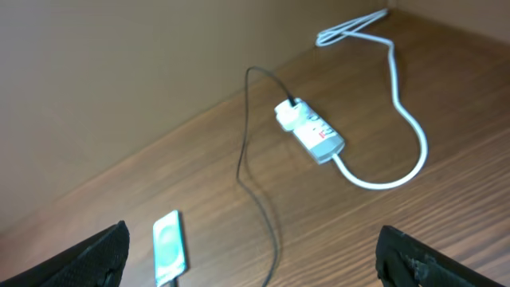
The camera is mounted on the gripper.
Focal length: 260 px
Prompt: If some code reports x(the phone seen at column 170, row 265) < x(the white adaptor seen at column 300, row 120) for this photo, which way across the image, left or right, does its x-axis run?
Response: right

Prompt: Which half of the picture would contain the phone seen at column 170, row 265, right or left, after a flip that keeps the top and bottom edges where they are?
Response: right

